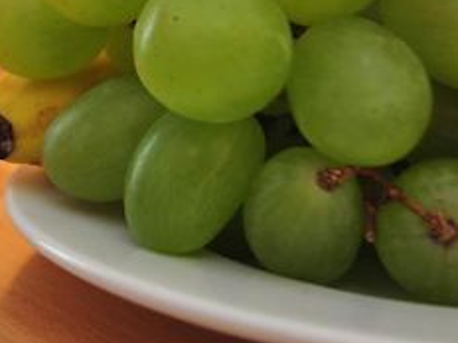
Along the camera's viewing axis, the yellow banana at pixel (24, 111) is 26.2 centimeters out.
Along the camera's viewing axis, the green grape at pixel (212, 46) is 23.6 centimeters out.
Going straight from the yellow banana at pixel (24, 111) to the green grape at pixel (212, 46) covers 3.9 centimeters.
